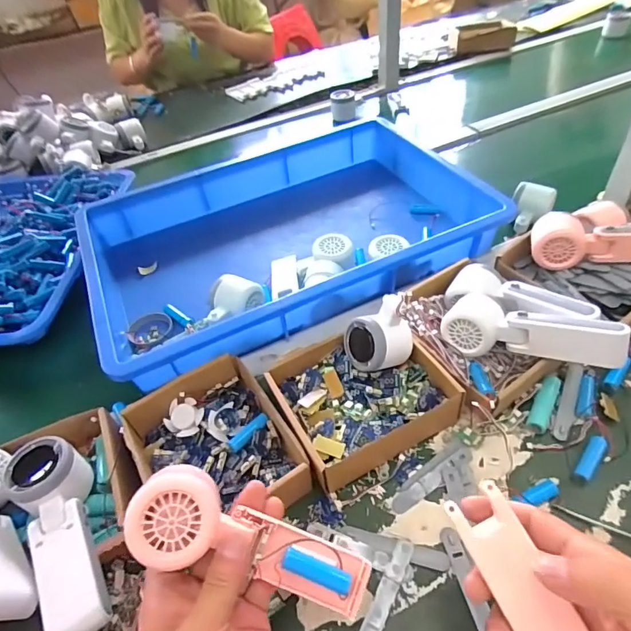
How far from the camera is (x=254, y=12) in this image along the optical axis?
1.28 m

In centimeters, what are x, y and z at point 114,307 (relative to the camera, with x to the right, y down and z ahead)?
(-29.1, -1.2, 62.8)

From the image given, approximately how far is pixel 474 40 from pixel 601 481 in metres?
1.23

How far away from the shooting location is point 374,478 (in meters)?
0.43

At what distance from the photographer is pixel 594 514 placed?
385 mm

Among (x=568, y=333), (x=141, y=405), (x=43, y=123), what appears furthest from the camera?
(x=43, y=123)

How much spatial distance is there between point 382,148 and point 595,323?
1.741ft

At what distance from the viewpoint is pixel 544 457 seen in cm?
42.1

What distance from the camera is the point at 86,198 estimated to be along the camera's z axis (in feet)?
2.69

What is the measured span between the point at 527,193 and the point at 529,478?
16.97 inches

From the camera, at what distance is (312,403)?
1.496ft

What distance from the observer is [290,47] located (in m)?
2.31

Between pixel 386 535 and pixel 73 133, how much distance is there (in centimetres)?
99.8

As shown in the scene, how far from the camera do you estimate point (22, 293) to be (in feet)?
2.05

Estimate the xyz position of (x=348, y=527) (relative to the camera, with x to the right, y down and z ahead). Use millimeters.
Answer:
(30, 194, 398)

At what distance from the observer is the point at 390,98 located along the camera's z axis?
3.543 feet

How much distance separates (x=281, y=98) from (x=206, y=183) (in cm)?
60.0

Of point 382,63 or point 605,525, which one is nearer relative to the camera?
point 605,525

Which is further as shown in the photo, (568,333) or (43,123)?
(43,123)

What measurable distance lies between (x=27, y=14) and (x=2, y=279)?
2.04m

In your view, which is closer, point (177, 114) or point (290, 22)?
point (177, 114)

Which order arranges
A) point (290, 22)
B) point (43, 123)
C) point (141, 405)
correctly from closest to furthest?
point (141, 405)
point (43, 123)
point (290, 22)

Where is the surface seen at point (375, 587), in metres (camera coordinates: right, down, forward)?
(0.051, 0.228, 0.363)
